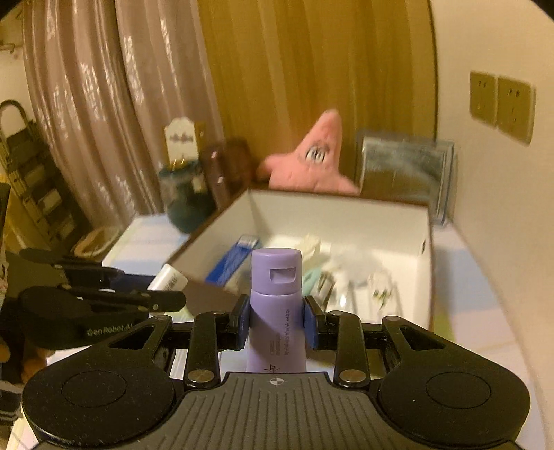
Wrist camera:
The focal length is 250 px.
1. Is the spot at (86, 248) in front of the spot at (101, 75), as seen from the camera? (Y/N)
N
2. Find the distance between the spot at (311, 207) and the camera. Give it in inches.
18
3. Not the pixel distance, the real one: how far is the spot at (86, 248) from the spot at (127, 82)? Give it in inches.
50
